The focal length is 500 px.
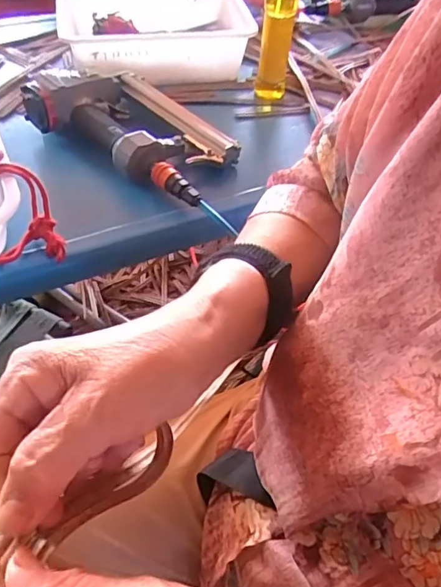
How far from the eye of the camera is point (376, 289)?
223 millimetres

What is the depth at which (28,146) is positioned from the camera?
618 millimetres

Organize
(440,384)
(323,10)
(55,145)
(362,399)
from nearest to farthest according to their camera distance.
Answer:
(440,384) < (362,399) < (55,145) < (323,10)

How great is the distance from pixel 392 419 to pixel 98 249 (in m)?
0.364

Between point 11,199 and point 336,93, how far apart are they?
53.1cm

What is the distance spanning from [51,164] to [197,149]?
0.597 ft

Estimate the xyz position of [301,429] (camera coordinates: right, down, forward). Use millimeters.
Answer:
(44, 75, 271)

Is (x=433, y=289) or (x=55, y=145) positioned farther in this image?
(x=55, y=145)

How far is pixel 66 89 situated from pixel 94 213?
0.149 metres

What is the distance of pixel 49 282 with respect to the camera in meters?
0.501

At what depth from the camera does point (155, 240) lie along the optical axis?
535 mm

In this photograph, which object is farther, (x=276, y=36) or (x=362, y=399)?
(x=276, y=36)

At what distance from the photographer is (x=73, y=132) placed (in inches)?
23.93

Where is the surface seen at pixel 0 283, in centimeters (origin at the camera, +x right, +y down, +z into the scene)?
(-21.2, -0.9, 47.6)

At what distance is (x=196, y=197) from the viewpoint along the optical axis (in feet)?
1.717

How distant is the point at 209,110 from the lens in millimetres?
699

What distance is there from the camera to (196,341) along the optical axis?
0.773 feet

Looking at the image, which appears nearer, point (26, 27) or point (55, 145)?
point (55, 145)

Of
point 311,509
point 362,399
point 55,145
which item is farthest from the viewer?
point 55,145

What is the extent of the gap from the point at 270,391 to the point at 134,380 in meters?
0.114

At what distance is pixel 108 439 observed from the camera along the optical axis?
20.8 cm

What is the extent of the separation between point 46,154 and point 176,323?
1.524ft

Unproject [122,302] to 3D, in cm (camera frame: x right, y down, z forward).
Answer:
(-21.2, 1.9, 107.4)
